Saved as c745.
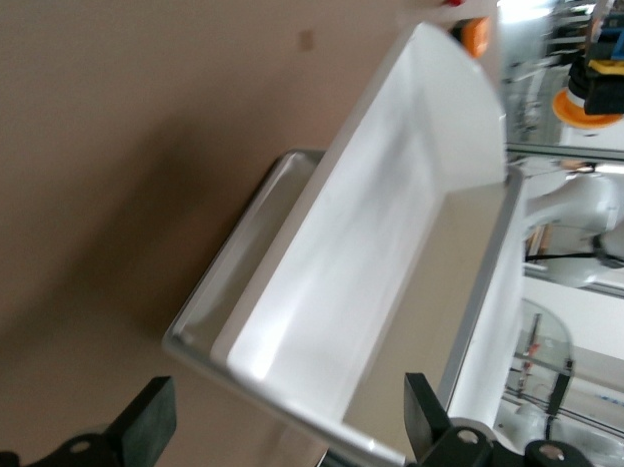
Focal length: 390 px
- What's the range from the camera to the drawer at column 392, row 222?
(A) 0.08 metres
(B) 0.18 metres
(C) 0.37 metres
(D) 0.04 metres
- (C) 0.37 metres
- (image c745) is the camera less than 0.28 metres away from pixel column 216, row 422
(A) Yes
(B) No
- (B) No
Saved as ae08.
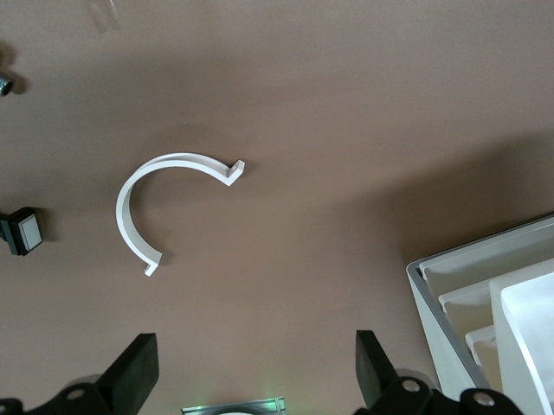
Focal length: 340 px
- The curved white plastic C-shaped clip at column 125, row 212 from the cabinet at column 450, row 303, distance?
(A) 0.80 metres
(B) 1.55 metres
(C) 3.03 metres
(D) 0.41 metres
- (D) 0.41 metres
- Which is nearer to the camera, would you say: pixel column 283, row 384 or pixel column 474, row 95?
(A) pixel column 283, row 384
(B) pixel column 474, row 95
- (B) pixel column 474, row 95
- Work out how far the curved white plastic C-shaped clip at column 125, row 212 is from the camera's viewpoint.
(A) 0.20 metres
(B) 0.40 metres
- (B) 0.40 metres
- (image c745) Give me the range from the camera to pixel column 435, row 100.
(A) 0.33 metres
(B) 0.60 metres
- (A) 0.33 metres
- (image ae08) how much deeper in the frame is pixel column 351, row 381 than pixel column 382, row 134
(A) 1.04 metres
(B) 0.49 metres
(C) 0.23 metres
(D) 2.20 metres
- (C) 0.23 metres
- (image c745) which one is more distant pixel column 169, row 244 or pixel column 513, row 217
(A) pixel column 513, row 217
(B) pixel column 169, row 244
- (B) pixel column 169, row 244
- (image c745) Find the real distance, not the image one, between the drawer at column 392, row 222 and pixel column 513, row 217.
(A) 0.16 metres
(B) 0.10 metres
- (B) 0.10 metres
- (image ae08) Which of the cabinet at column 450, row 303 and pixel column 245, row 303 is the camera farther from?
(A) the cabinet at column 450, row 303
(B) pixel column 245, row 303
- (B) pixel column 245, row 303
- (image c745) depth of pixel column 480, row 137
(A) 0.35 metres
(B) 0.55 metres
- (A) 0.35 metres
